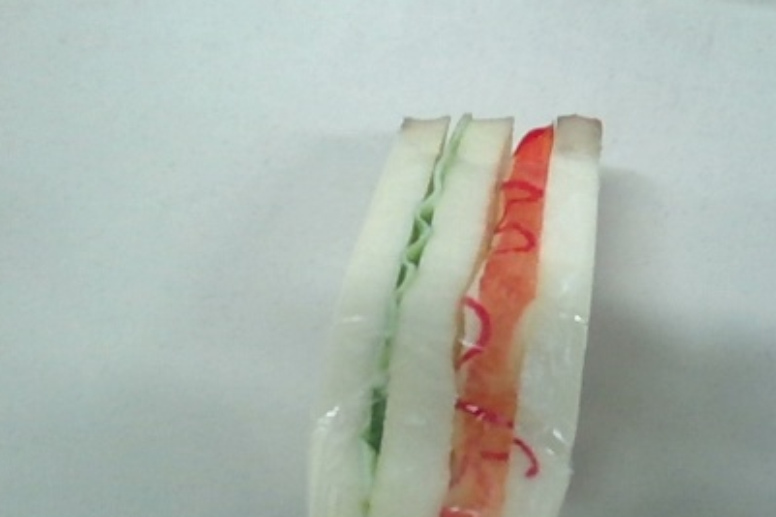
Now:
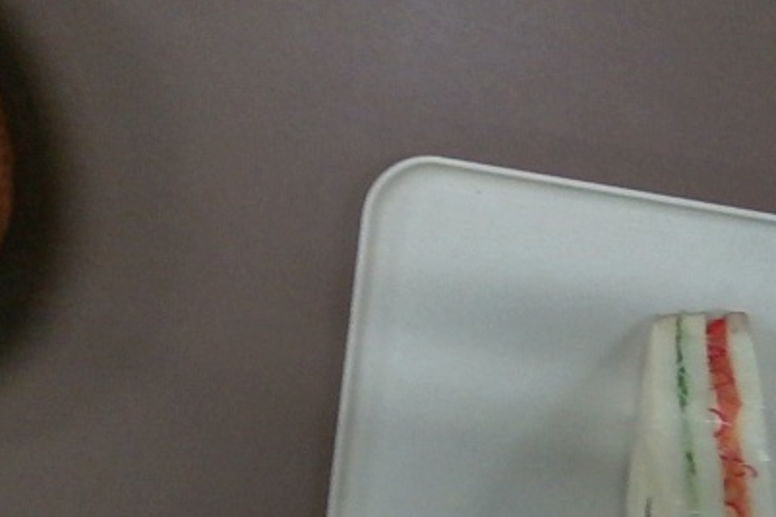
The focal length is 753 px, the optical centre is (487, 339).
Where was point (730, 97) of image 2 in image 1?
out of view
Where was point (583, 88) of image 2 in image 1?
out of view
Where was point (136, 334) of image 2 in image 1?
out of view
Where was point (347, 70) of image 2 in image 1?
out of view
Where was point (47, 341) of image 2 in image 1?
out of view
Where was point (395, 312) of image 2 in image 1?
out of view
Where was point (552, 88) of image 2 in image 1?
out of view
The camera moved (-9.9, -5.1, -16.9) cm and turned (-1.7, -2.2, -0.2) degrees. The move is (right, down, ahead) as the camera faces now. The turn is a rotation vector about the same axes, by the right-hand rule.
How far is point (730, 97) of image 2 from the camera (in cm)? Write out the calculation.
Same point in image 1: out of view, so can't triangulate
Depth ≈ 36.2 cm
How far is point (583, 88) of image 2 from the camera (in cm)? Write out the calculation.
Same point in image 1: out of view, so can't triangulate
Depth ≈ 36.7 cm
